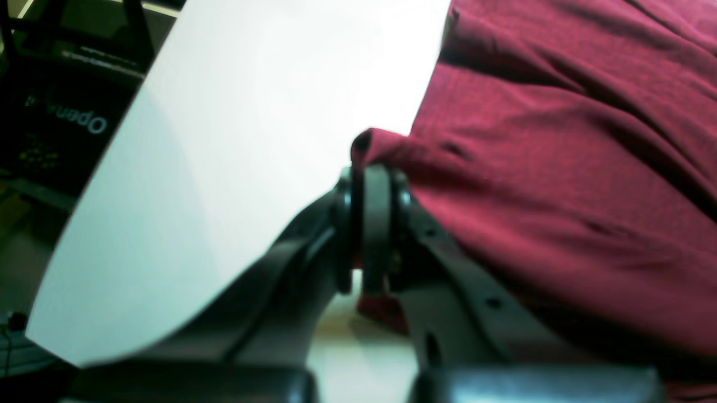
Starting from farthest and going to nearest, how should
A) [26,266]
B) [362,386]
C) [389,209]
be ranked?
1. [26,266]
2. [362,386]
3. [389,209]

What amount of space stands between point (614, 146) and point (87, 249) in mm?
396

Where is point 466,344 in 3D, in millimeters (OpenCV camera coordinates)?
(21, 29, 64)

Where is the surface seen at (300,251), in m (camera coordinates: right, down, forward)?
(-0.016, 0.012, 0.078)

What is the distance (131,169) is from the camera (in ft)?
0.741

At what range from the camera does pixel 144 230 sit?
21.7 cm

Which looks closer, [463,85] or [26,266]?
[463,85]

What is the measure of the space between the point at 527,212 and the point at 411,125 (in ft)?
0.340

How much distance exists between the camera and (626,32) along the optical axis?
0.253 meters

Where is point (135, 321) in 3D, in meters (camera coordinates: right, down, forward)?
(-0.155, 0.079, 0.204)

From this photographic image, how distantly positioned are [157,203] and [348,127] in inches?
5.95

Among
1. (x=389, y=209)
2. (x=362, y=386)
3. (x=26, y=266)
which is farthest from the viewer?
(x=26, y=266)

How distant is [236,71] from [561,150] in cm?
26.2

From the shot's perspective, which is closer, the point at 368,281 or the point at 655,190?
the point at 368,281

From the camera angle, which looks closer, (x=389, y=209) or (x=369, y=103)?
(x=389, y=209)

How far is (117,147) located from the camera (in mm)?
229

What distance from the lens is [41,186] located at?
25.83 inches

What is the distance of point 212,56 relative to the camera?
247mm

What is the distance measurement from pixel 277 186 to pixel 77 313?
6.32 inches

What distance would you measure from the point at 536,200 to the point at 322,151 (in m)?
0.155

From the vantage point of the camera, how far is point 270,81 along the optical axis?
0.242 m

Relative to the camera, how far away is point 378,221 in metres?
0.101

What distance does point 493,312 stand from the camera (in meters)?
0.061
